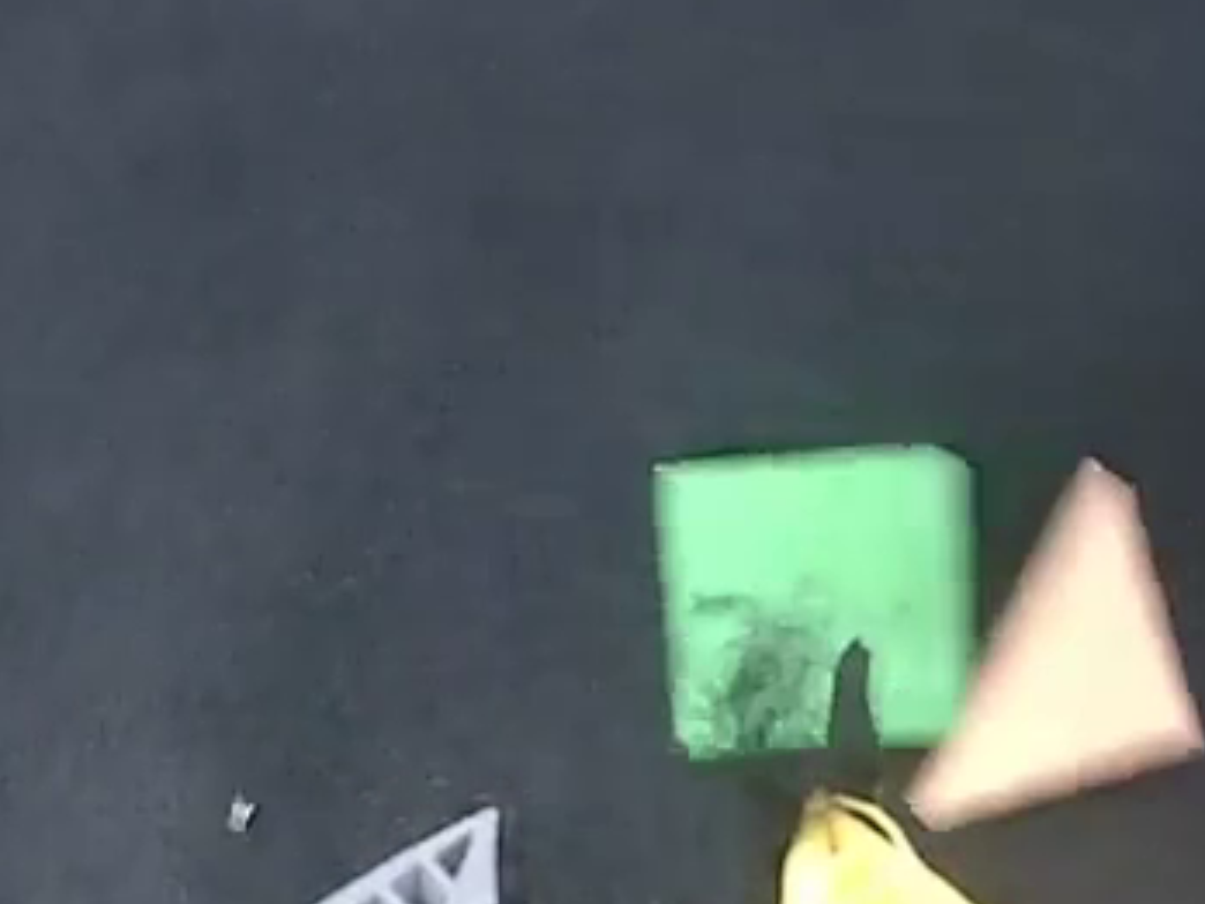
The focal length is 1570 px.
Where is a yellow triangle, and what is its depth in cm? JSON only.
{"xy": [1085, 704], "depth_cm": 18.8}
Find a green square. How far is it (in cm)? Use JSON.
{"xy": [798, 559], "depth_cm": 18.7}
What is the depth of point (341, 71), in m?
0.195
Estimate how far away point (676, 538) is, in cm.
18.7
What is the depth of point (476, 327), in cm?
19.6
